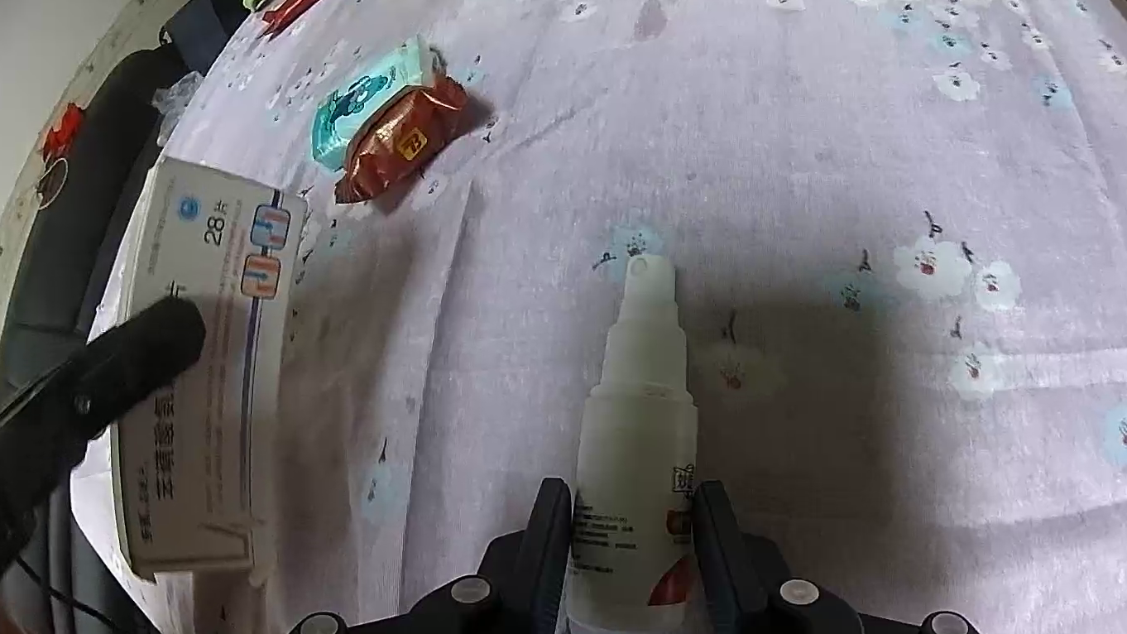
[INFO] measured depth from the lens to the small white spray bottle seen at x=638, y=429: 11.5 centimetres
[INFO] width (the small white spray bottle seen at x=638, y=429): 2.8 centimetres
